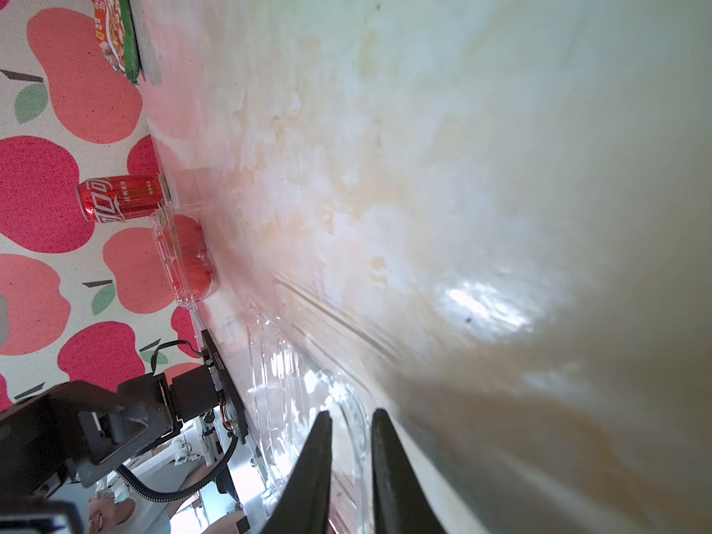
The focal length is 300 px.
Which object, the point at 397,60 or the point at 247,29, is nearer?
the point at 397,60

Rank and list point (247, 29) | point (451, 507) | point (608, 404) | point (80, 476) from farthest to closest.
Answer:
point (80, 476) → point (247, 29) → point (451, 507) → point (608, 404)

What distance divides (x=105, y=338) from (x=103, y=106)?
0.439 meters

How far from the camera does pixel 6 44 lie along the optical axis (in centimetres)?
43.0

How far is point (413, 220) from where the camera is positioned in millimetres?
74

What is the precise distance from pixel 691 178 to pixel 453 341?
48mm

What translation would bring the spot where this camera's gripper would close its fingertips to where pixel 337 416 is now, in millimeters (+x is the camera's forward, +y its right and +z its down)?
(41, -6, 14)

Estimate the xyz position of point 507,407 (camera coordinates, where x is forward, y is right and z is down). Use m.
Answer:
(0.067, 0.033, 0.028)

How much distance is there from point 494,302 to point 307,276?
0.274 ft

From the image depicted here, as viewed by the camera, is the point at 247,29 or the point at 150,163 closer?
the point at 247,29

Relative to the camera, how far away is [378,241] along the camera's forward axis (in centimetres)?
8.7

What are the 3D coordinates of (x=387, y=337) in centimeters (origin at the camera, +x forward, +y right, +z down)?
(9.4, 1.0, 2.1)

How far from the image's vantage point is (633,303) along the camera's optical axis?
46 mm

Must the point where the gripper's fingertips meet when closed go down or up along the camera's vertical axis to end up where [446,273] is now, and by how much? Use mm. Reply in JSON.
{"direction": "up", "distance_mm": 47}

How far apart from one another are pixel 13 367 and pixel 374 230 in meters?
0.839

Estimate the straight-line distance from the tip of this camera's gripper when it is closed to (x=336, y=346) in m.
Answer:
0.033

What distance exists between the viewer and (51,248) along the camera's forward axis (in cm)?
53.5

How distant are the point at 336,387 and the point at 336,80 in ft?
0.363

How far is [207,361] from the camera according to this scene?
44.3 cm

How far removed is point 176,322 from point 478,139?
0.814 m

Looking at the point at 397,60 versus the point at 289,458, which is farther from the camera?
the point at 289,458

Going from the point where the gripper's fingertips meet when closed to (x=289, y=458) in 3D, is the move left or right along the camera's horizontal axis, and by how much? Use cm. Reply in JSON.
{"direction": "left", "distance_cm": 4.8}

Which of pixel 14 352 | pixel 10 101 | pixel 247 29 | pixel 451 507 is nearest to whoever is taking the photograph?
pixel 451 507

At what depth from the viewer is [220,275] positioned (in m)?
0.280

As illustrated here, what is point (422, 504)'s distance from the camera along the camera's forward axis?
65mm

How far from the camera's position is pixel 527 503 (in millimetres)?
68

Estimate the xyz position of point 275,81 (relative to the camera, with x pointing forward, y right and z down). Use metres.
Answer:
(0.112, -0.031, -0.066)
